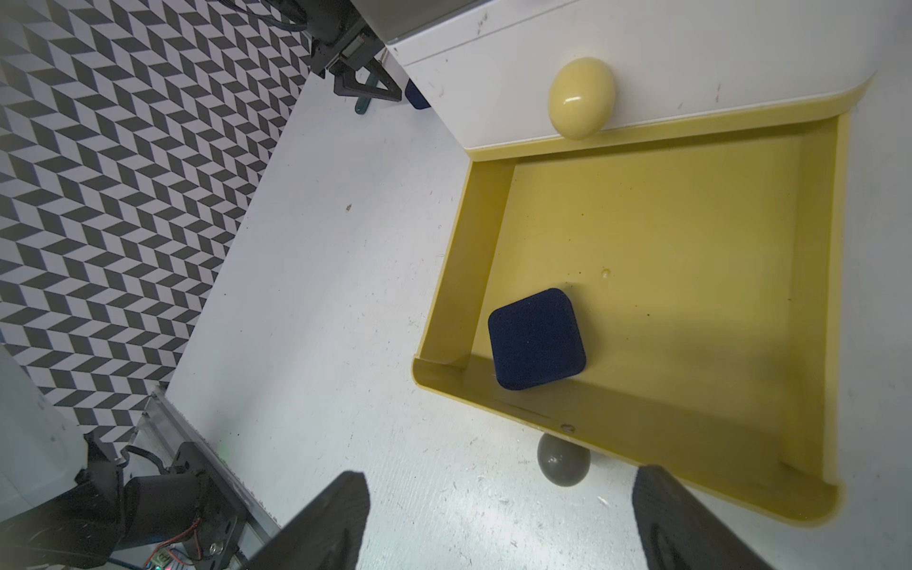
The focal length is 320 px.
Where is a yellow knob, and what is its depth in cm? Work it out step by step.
Location: (581, 96)
Endpoints: (548, 98), (614, 98)
Apparent span = 614 - 548 = 66 px
True span: about 2.7 cm
Distance from the camera = focal length * true span / apparent span = 320 * 2.7 / 66 = 13.1 cm
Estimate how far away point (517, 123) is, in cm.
17.7
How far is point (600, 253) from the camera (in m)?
0.220
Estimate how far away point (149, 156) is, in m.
0.496
